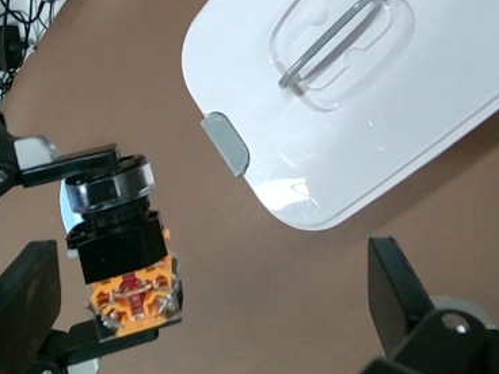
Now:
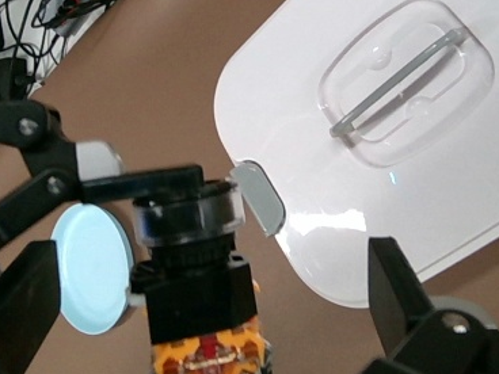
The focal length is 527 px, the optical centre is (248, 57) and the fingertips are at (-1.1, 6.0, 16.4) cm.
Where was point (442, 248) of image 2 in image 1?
[379, 176]
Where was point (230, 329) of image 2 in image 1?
[145, 268]
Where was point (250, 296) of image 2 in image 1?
[160, 242]
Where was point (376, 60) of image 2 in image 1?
[316, 16]
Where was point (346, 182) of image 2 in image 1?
[298, 125]
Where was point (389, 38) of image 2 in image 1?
out of view
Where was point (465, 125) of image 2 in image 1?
[393, 70]
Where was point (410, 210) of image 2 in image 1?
[352, 146]
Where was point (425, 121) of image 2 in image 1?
[360, 68]
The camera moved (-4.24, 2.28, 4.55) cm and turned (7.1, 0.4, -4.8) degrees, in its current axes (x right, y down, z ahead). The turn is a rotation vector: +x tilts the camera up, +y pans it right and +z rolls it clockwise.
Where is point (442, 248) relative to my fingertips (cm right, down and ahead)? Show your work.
Match in image 1: (379, 176)
Lens distortion: small
Corrected for the turn = (379, 176) rotated by (-7.1, -0.4, 4.8) degrees = (366, 258)
Parallax in x = 366 − 442 = -76 px
Pixels from centre = 366 − 248 = 118 px
Depth = (focal length × move right − pixels from centre × move ahead) ÷ parallax = (527 × (-4.24) − 118 × 4.55) ÷ (-76) = (-2234.48 − 536.9) ÷ (-76) = -2771.38 ÷ (-76) = 36.5 cm
Right of the camera ≈ 13.6 cm
Down from the camera ≈ 13.3 cm
From the fingertips = (right, down, depth) − fingertips = (13.6, 13.3, 36.5) − (-1.1, 6.0, 16.4) = (14.7, 7.3, 20.1) cm
Would closing now pinch that exact spot? no
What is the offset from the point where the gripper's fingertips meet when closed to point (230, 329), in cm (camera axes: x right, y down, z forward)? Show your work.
Match in image 1: (145, 268)
Lens distortion: small
Corrected for the turn = (145, 268) rotated by (-7.1, -0.4, 4.8) degrees = (114, 338)
Parallax in x = 114 − 230 = -116 px
Pixels from centre = 114 − 248 = -134 px
Depth = (focal length × move right − pixels from centre × move ahead) ÷ parallax = (527 × (-4.24) − (-134) × 4.55) ÷ (-116) = (-2234.48 − (-609.7)) ÷ (-116) = -1624.78 ÷ (-116) = 14.0 cm
Right of the camera = (x − centre x) × depth ÷ focal length = (230 − 248) × 14.0 ÷ 527 = -0.5 cm
Down from the camera = (y − centre y) × depth ÷ focal length = (329 − 57) × 14.0 ÷ 527 = 7.2 cm
From the fingertips = (right, down, depth) − fingertips = (-0.5, 7.2, 14.0) − (-1.1, 6.0, 16.4) = (0.6, 1.2, -2.4) cm
Would closing now pinch that exact spot? maybe
